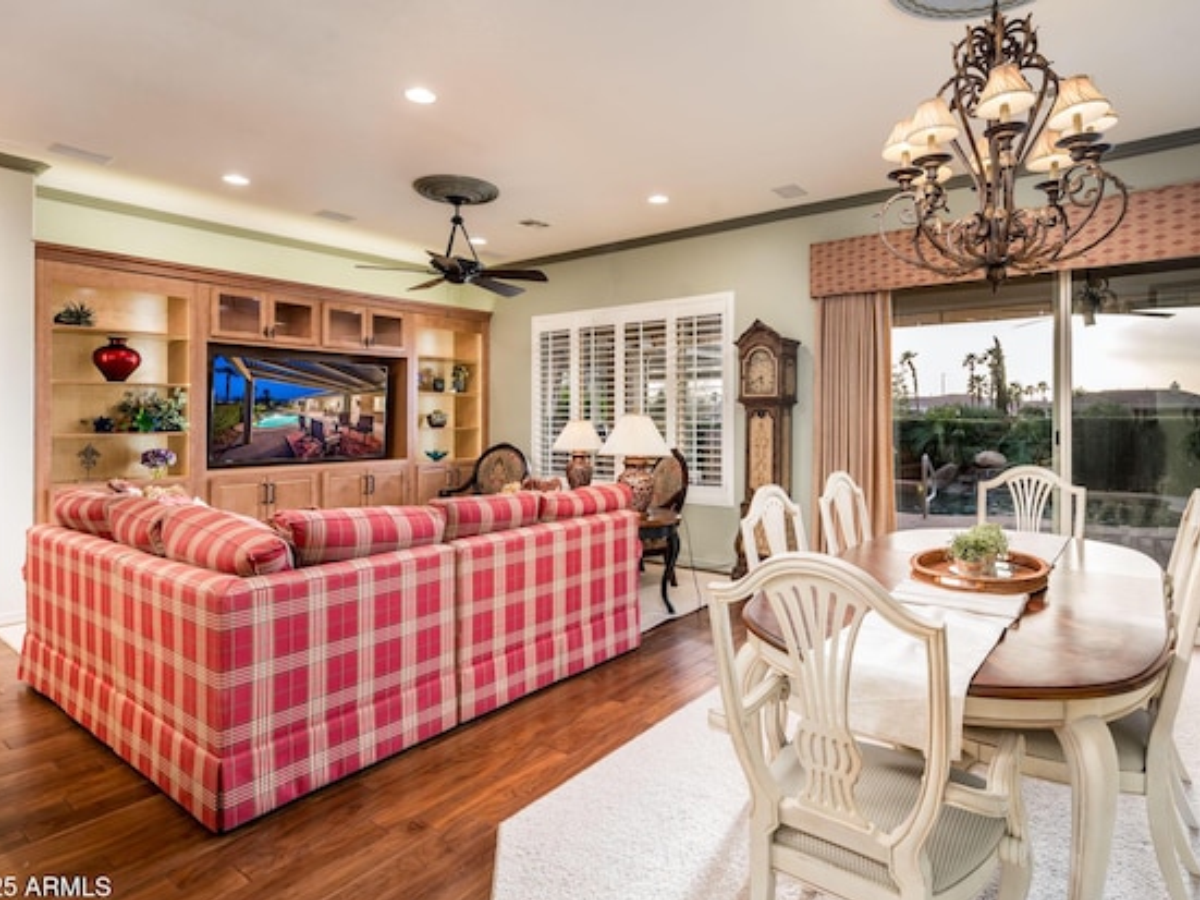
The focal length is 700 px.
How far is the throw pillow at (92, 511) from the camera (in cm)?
305.3
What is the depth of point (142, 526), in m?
2.72
